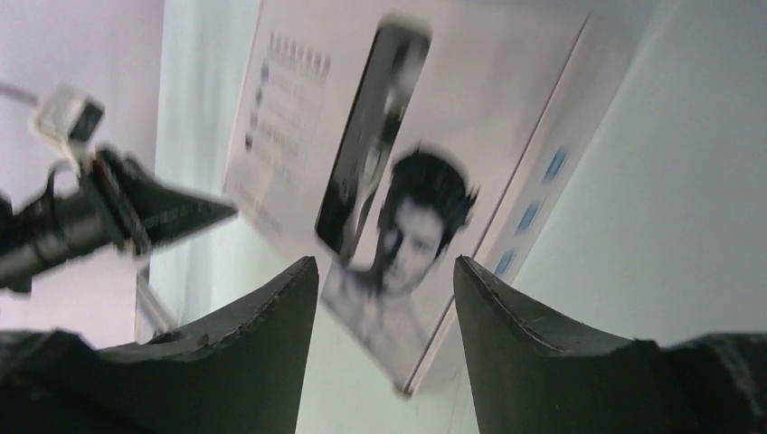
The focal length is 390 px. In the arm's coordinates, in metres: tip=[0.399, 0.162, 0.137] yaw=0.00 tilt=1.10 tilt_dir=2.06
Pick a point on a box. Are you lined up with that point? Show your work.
Box: pixel (406, 92)
Going straight down, the gripper lands at: (520, 249)
Error right in the picture ≈ -0.035 m
Error up in the picture ≈ 0.088 m
Picture right, in the arm's axes = (cos(yaw), sin(yaw)) = (cos(0.00), sin(0.00)) = (1.000, 0.000)
Picture up, in the arm's axes = (-sin(yaw), cos(yaw)) = (0.000, 1.000)
Move = error right * picture right + error up * picture up = -0.035 * (1.000, 0.000) + 0.088 * (0.000, 1.000) = (-0.035, 0.088) m
New position = tip + move = (0.399, 0.162) + (-0.035, 0.088) = (0.364, 0.250) m
Length of the move = sqrt((-0.035)^2 + 0.088^2) = 0.095 m
Lined up (within 0.02 m)? 0.095 >= 0.02, so no
